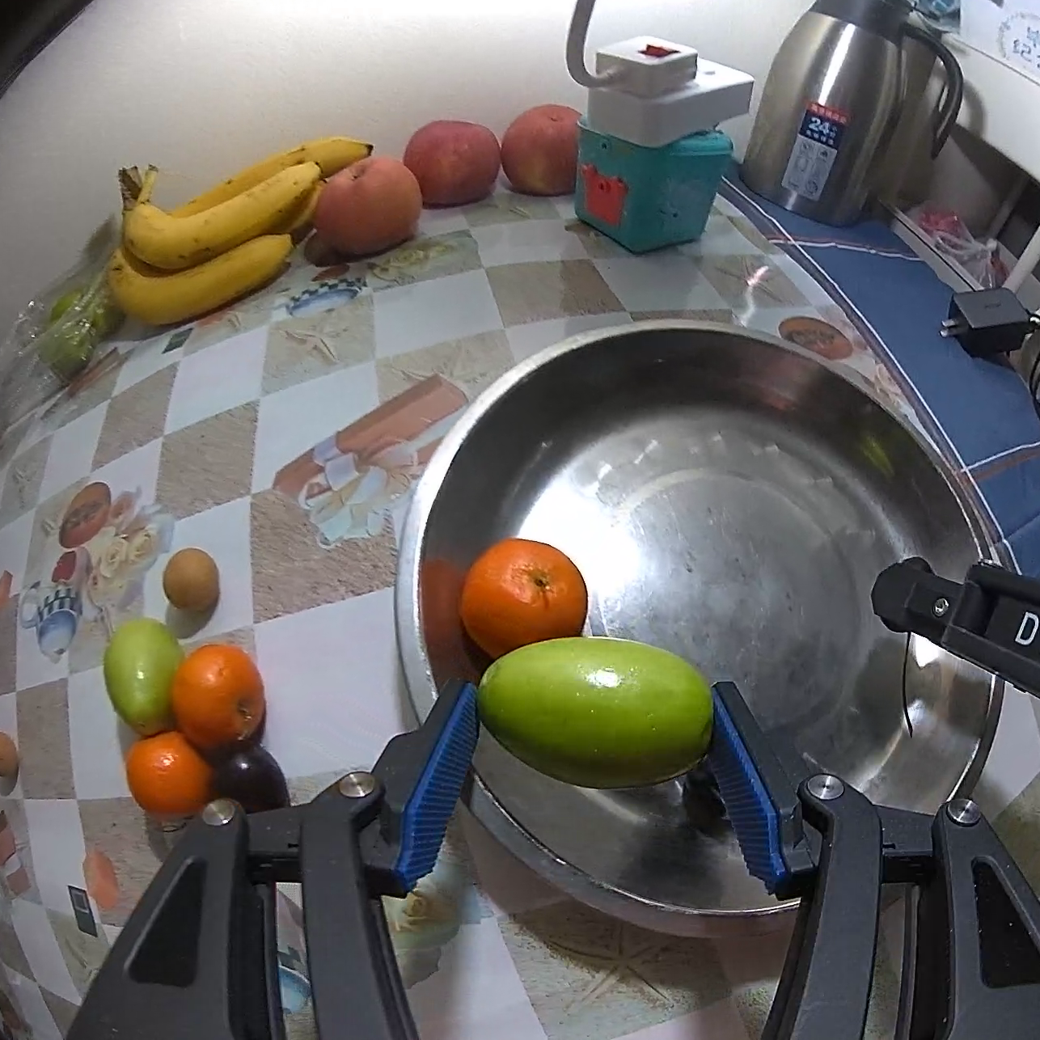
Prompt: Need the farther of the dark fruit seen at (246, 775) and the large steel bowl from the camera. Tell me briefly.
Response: Looks like the large steel bowl.

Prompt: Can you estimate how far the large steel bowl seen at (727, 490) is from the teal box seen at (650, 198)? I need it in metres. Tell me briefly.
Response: Roughly 0.190 meters in a straight line.

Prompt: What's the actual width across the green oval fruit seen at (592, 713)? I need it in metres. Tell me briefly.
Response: The green oval fruit seen at (592, 713): about 0.035 meters.

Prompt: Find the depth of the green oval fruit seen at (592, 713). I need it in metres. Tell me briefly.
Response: About 0.102 meters from the camera.

